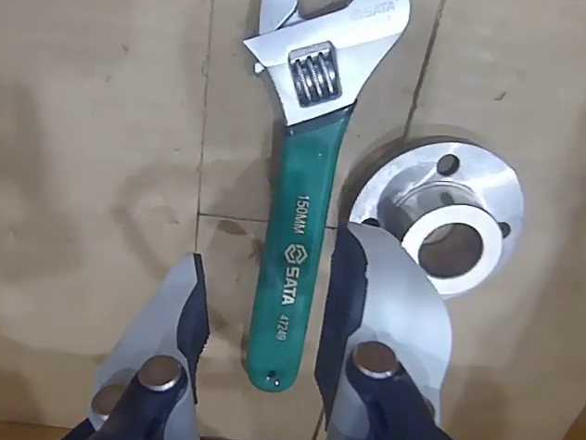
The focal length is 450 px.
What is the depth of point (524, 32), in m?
0.119
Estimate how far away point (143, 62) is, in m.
0.127
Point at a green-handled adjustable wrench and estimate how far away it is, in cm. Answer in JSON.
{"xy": [315, 61], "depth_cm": 11.8}
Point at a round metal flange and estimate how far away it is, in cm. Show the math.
Location: (452, 200)
Endpoints: (388, 159), (507, 256)
Apparent size = sqrt((507 - 388)^2 + (256 - 159)^2) = 154 px
True size: about 4.8 cm
Depth = focal length * true size / apparent size = 450 * 4.8 / 154 = 14.0 cm
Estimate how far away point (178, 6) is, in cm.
12.0
